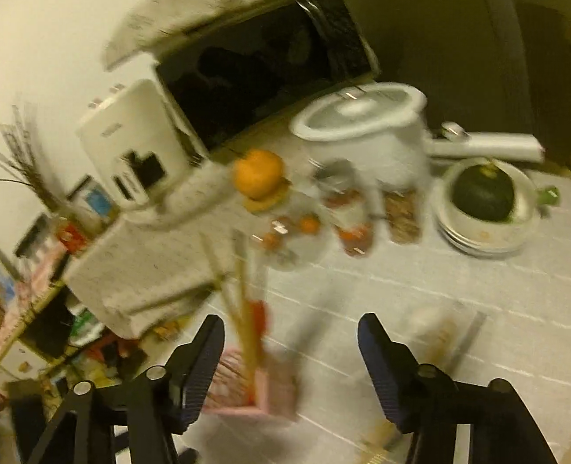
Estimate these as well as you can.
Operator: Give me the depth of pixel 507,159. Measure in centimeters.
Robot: 31.7 cm, roughly.
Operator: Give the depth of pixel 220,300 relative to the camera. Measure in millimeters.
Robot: About 483 mm.
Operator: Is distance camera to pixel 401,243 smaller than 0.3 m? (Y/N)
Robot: N
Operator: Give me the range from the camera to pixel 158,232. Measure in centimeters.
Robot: The depth is 64.1 cm.
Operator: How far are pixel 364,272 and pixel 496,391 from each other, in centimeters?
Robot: Around 34.1 cm, point to point.
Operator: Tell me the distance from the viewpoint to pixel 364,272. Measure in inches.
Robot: Maybe 15.5 in.
